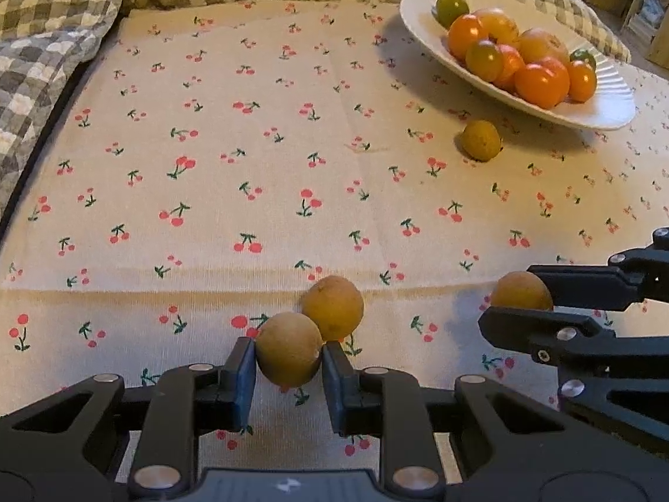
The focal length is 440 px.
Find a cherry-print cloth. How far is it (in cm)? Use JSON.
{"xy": [236, 155], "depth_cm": 25.3}
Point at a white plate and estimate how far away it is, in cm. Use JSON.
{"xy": [609, 110], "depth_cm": 26.5}
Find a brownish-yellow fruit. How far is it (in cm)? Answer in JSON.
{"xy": [518, 288], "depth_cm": 16.1}
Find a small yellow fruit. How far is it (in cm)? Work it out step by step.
Pixel: (335, 302)
Endpoints: (316, 283), (353, 331)
Size in the image = √((353 − 316)² + (331 − 283)²) = 61 px
Real size ≈ 2.5 cm
Distance = focal length × real size / size in the image = 440 × 2.5 / 61 = 18.0 cm
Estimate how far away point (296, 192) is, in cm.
23.9
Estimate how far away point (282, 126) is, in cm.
26.9
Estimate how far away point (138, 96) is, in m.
0.284
